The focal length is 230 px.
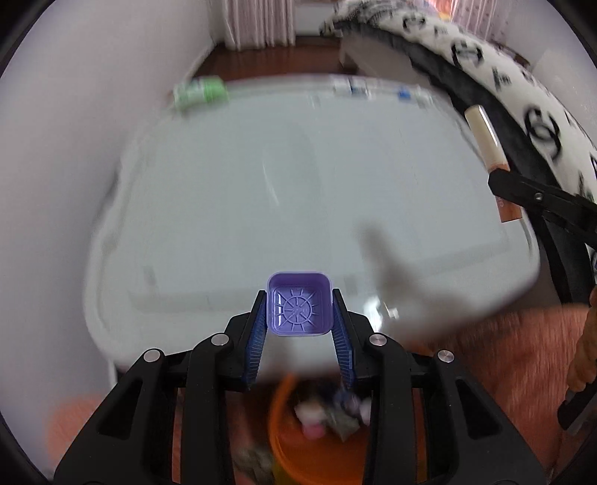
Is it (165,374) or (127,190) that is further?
(127,190)

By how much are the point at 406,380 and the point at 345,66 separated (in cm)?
167.8

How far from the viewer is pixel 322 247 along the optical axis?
216mm

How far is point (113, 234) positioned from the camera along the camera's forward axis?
0.21m

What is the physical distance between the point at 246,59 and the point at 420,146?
1679 millimetres

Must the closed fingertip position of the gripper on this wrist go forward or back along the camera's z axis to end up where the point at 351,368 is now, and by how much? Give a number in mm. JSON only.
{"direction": "back", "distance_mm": 68}

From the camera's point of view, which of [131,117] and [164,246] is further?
[131,117]

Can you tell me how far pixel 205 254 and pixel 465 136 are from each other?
46.7 centimetres

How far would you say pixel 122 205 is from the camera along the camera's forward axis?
231 millimetres

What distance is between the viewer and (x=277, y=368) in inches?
6.57

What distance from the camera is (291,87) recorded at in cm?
34.7

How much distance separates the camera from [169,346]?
167 mm

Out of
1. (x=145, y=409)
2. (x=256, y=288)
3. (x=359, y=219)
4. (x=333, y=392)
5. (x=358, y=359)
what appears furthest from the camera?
(x=333, y=392)

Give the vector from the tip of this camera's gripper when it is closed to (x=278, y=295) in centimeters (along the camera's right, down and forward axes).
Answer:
(-1.0, -1.1, -2.8)

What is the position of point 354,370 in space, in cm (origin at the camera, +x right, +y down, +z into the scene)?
(1.6, 3.9, 6.1)

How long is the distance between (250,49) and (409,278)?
2131mm

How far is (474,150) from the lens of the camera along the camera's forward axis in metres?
0.30

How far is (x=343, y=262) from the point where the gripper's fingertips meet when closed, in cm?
9.0

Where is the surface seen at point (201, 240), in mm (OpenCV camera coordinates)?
(-101, -2, 214)

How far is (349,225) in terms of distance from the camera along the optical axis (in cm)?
22.8

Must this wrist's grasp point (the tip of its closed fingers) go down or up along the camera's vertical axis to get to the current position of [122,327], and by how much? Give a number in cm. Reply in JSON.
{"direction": "down", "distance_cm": 5.2}

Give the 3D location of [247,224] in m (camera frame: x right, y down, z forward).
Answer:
(-0.054, -0.019, 0.224)

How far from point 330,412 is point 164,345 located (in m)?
0.33

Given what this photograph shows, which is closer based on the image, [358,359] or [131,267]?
[358,359]

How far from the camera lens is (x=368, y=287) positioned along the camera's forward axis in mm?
200

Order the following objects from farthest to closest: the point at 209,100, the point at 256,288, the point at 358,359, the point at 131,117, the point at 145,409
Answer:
the point at 131,117 > the point at 209,100 > the point at 256,288 > the point at 358,359 > the point at 145,409

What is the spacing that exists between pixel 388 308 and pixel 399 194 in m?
0.14
